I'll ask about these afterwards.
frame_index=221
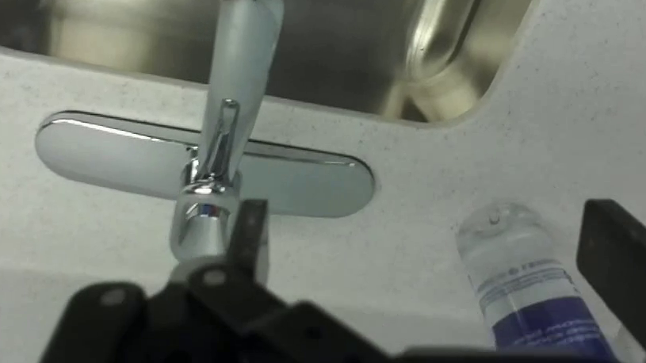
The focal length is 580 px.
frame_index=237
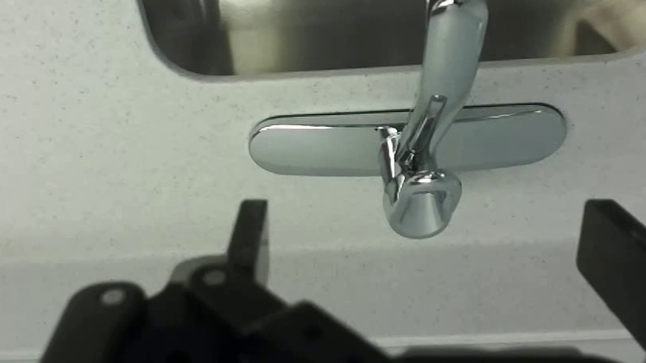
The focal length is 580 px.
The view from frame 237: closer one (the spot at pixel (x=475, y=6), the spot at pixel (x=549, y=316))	the spot at pixel (x=475, y=6)
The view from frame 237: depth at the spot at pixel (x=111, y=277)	59 cm
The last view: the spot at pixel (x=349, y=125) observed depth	46 cm
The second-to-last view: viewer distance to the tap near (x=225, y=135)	28 cm
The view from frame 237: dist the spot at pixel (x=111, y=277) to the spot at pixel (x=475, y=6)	48 cm
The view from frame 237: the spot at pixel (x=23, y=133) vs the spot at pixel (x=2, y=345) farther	the spot at pixel (x=2, y=345)
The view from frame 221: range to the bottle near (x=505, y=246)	48 cm
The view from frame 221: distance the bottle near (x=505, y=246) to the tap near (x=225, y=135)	29 cm
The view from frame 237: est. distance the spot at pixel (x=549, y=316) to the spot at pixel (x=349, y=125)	25 cm
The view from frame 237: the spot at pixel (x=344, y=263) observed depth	57 cm
